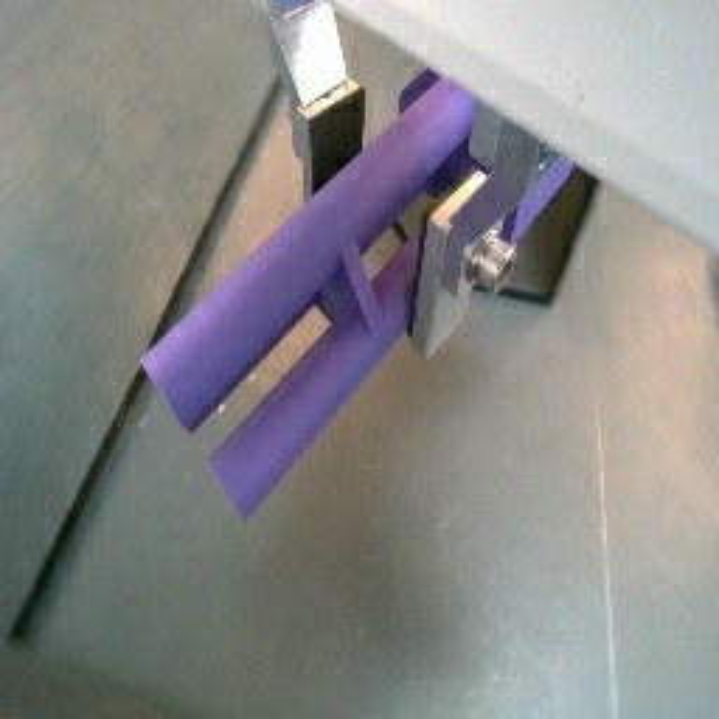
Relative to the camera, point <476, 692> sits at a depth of 18 cm.
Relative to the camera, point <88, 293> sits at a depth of 23 cm.
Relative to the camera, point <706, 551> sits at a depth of 20 cm.
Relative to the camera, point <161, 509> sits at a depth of 22 cm.
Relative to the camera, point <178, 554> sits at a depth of 21 cm.
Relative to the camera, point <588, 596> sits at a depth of 20 cm.
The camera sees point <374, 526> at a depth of 21 cm.
